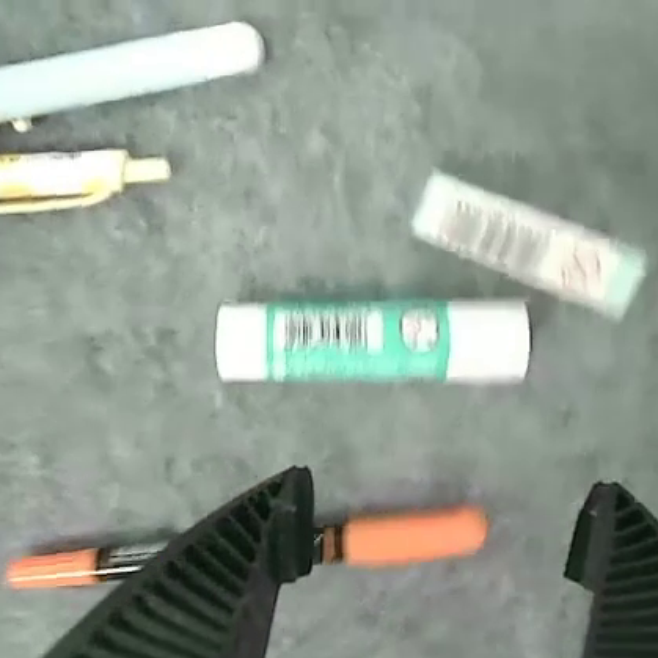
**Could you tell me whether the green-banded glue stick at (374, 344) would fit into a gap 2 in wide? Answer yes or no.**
Yes

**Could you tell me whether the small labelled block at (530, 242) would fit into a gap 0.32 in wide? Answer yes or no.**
No

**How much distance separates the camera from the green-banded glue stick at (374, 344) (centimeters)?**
The depth is 18.3 cm.

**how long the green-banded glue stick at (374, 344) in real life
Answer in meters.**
That's around 0.083 m.

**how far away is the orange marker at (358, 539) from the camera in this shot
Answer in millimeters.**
I'd estimate 205 mm.

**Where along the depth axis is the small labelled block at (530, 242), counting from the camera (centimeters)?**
Depth: 18.2 cm.

